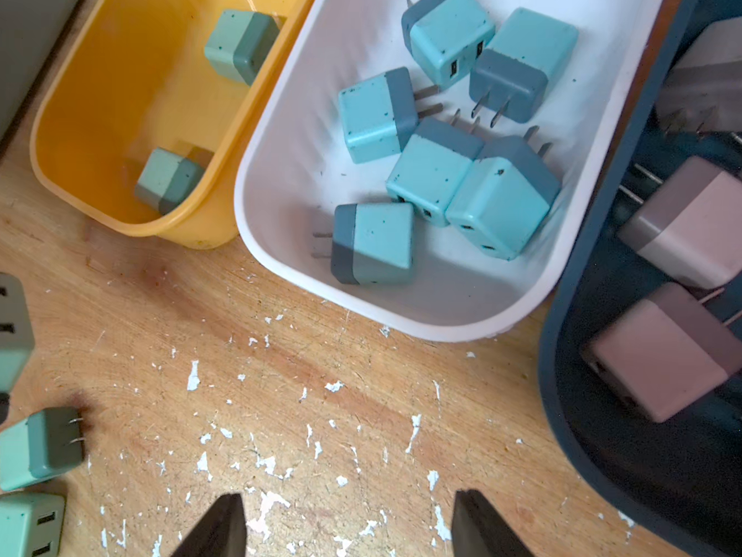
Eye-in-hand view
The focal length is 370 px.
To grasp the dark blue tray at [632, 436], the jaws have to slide right.
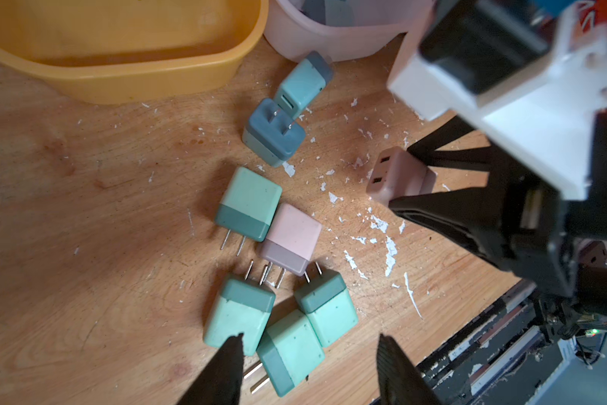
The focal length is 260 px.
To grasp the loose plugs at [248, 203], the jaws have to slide left.
